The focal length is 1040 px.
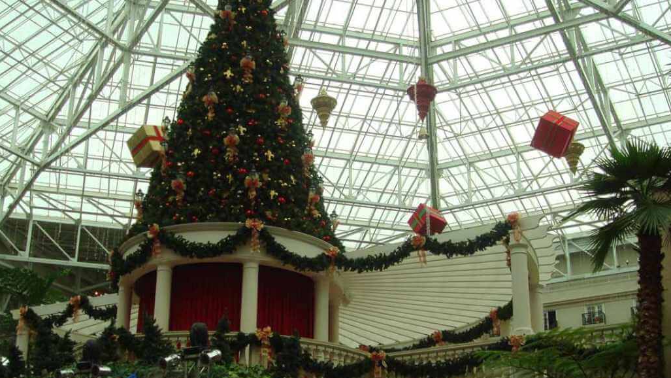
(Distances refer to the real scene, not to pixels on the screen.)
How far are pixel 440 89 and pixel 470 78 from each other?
1986 mm

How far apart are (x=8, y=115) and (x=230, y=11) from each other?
1678 centimetres

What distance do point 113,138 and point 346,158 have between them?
10.2m

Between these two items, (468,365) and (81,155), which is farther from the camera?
(81,155)

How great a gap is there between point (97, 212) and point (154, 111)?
5.65 metres

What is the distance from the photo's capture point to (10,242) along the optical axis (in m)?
40.7

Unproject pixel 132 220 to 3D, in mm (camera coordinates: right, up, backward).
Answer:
(-9314, -1458, -47520)

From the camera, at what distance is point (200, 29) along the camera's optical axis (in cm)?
3787

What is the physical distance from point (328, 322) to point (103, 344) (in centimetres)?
607

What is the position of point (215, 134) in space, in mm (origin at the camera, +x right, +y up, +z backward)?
(-2573, 1174, -22245)

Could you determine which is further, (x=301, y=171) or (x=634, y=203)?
(x=301, y=171)

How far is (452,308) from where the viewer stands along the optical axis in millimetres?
23925

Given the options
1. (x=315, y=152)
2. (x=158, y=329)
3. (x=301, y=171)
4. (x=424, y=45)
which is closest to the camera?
(x=158, y=329)

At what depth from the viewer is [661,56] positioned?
125 feet

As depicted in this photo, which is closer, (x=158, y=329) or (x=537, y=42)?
(x=158, y=329)

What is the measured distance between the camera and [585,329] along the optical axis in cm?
1787

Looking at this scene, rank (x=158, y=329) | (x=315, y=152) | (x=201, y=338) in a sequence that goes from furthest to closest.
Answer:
(x=315, y=152)
(x=158, y=329)
(x=201, y=338)

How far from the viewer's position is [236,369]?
1767 centimetres

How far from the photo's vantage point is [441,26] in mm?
38633

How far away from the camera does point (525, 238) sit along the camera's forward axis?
21.1 metres

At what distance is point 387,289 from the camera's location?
2421cm

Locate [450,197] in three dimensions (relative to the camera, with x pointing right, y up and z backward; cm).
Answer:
(538, -38, -4871)

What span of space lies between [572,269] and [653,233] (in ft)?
111
